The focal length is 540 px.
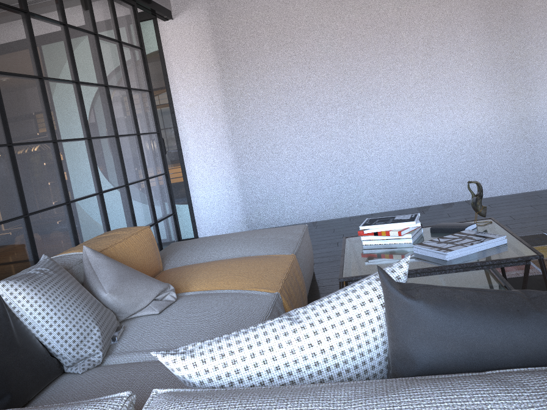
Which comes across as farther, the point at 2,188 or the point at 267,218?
the point at 267,218

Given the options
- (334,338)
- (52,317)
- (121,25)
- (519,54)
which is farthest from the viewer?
(519,54)

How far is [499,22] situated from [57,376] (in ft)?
16.8

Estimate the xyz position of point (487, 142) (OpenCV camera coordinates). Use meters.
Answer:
(2.12, -0.62, 5.44)

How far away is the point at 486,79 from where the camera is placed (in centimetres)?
534

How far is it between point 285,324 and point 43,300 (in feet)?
3.39

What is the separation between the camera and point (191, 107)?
19.1 ft

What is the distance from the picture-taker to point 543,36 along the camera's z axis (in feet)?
17.1

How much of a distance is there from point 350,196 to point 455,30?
1.92 m

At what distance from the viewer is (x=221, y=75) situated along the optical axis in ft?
18.8

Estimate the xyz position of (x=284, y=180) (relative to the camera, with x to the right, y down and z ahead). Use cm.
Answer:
(11, -26, 580)

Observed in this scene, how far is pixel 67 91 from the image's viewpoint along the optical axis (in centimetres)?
340

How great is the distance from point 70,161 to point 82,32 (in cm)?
101

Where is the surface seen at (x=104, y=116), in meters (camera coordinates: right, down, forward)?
(-1.22, -0.64, 3.87)

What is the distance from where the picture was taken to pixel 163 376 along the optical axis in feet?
4.98

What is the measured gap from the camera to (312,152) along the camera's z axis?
225 inches

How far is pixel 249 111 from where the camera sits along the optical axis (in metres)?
5.74

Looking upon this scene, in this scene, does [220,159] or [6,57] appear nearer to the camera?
[6,57]

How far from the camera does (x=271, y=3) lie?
5.52 meters

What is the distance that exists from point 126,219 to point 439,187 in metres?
3.22

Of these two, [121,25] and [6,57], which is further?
[121,25]

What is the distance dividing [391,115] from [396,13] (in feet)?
3.27

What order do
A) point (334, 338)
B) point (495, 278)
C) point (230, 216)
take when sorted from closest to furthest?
point (334, 338), point (495, 278), point (230, 216)
